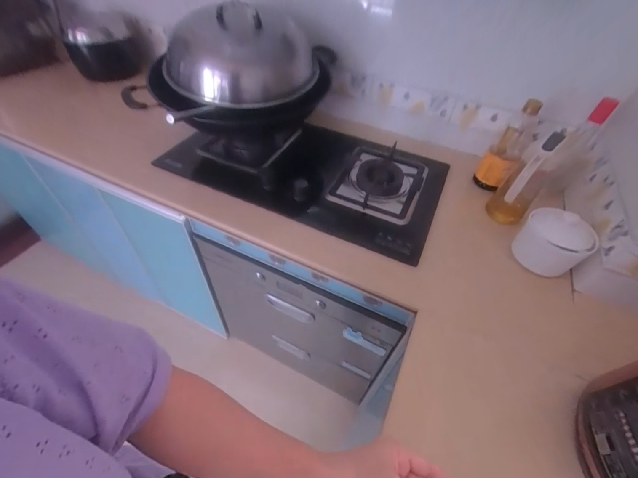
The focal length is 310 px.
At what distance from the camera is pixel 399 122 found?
3.126 ft

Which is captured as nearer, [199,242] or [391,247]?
[391,247]

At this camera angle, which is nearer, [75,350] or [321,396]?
[75,350]

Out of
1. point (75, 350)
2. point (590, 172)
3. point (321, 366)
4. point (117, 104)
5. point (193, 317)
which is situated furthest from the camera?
point (193, 317)

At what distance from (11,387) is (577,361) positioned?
82.6cm

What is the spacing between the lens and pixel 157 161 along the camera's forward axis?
2.677ft

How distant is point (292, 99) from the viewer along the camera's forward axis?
29.12 inches

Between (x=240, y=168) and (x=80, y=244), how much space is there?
0.868 m

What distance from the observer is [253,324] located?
3.456ft

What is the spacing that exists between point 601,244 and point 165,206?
36.35 inches

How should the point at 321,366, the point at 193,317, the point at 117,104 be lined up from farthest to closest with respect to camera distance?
the point at 193,317
the point at 117,104
the point at 321,366

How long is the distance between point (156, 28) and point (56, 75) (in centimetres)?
44.0

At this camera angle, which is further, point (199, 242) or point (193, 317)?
point (193, 317)

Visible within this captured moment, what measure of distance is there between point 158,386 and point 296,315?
0.563 meters

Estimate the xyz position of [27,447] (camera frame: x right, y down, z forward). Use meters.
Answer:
(-0.165, 0.117, 0.173)

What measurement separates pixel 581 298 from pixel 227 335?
1162 mm

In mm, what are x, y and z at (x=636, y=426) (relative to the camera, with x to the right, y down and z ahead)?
(344, 203, 332)

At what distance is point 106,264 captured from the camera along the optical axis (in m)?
1.259

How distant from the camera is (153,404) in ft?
0.931

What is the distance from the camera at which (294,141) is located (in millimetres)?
866

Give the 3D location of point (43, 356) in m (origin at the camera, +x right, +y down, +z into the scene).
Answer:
(-0.177, 0.076, 0.197)

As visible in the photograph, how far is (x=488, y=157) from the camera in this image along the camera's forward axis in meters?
0.764

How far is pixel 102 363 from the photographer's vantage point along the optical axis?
0.792 ft
